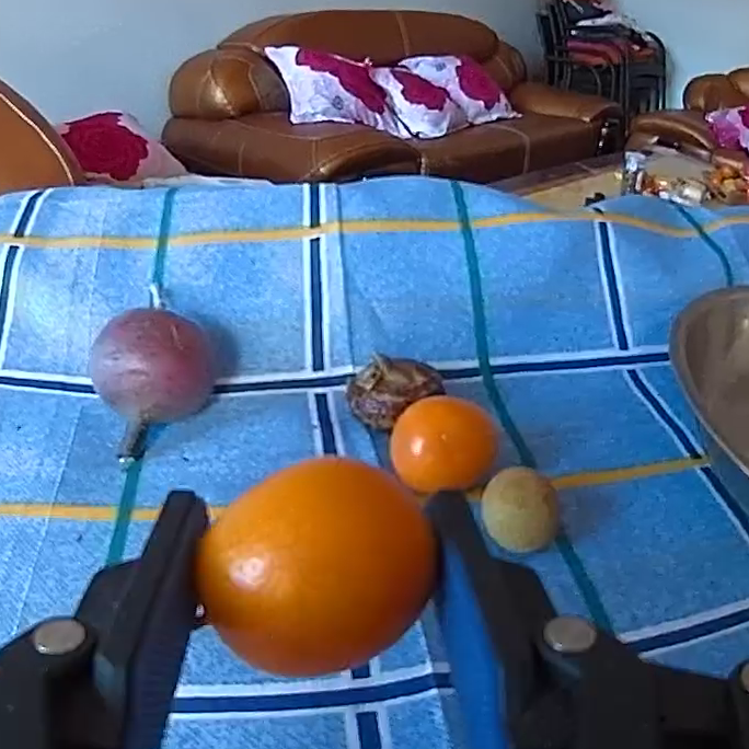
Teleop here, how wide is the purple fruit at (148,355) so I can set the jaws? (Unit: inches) 2.0
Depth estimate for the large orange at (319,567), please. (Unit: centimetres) 9.4
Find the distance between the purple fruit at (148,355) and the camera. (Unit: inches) 10.0
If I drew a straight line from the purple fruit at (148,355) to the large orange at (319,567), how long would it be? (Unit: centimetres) 17.6
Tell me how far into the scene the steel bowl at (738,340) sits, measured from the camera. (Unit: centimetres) 30.1
